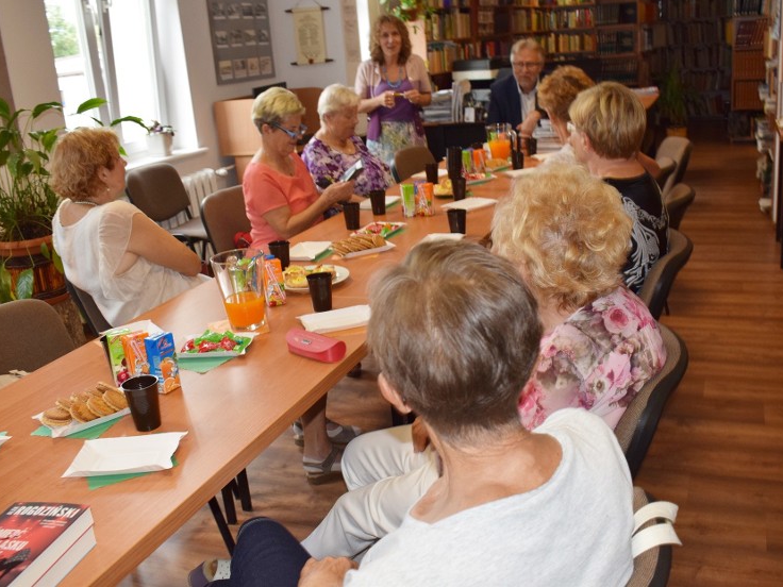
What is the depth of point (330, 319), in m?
2.08
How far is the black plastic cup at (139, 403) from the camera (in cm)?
158.6
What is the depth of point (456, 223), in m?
2.78
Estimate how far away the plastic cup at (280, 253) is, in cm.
253.9
